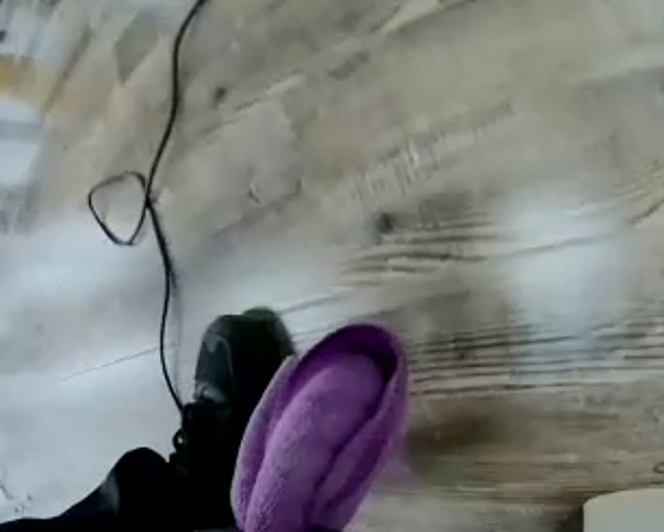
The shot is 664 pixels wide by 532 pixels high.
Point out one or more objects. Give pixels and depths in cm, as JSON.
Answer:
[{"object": "folded purple cloth", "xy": [313, 441], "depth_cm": 9.0}]

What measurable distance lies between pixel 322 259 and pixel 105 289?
421 mm

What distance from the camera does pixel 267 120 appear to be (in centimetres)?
32.2

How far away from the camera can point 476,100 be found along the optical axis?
0.787ft

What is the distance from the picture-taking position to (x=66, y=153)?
54.5 centimetres

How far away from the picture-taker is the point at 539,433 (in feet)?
0.706

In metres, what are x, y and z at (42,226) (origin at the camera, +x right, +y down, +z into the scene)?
(-0.677, -0.143, 0.633)

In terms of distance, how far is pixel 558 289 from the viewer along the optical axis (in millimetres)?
216

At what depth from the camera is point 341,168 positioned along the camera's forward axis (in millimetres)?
290

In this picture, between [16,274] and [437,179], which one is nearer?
[437,179]

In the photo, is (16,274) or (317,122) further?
(16,274)

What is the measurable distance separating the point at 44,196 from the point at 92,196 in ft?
0.914

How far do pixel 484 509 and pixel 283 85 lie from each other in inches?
16.61

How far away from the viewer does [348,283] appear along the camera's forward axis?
0.289 m

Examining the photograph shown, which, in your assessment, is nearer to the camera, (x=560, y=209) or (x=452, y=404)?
(x=560, y=209)

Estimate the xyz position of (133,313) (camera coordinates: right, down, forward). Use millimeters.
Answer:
(-304, 60, 448)

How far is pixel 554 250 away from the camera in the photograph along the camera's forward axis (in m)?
0.218

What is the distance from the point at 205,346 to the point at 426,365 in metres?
0.212
